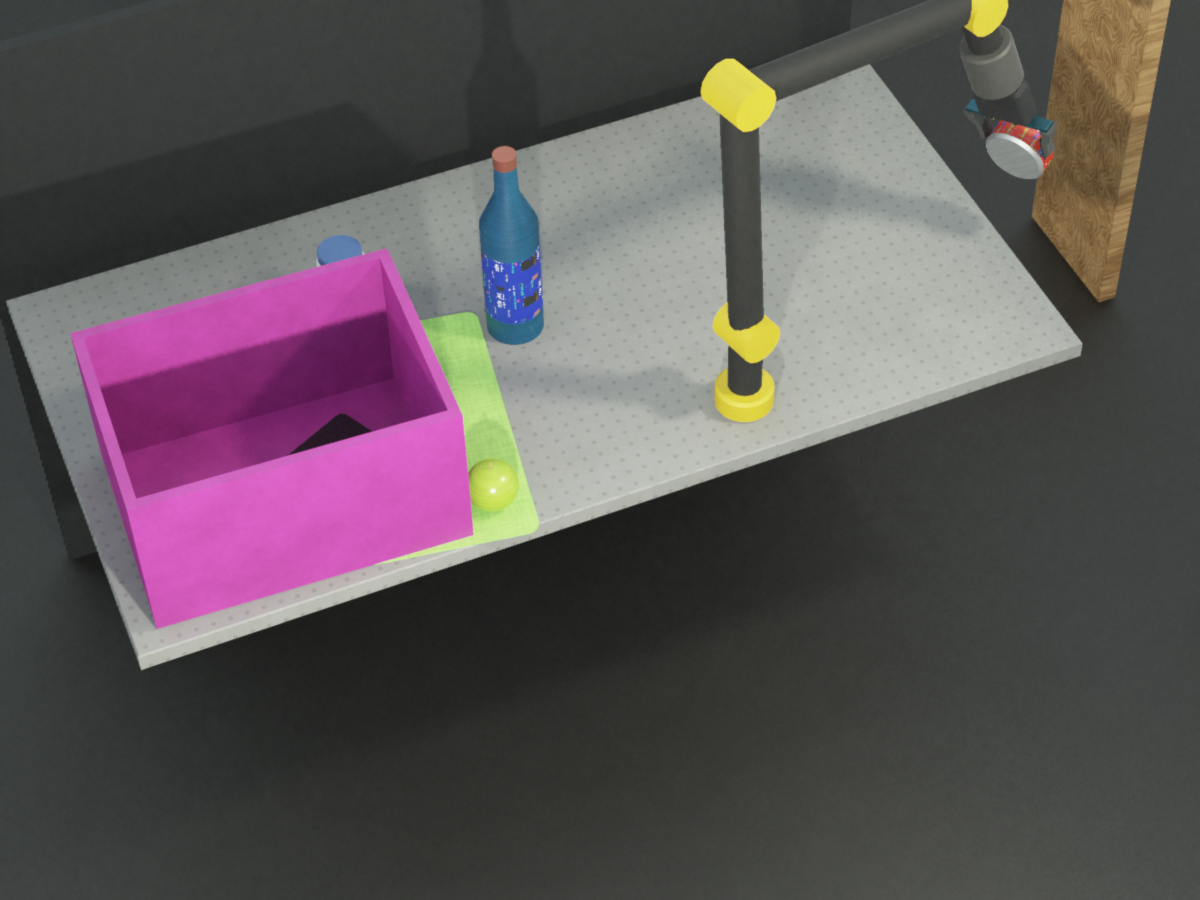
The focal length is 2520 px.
The image puts the bottle located at x=511, y=257 at a depth of 10.5 feet.
Measured from the camera, the can located at x=1017, y=150 is 10.7 feet away.
The camera depth at the spot at x=835, y=39 is 9.6 feet.
The real-world distance between the can located at x=1017, y=150 and the spot at x=248, y=449 is approximately 3.5 feet.
Seen from the camera, the spot at x=61, y=485 lies at a depth of 12.3 feet.
The image puts the spot at x=271, y=251 at a depth of 11.3 feet.
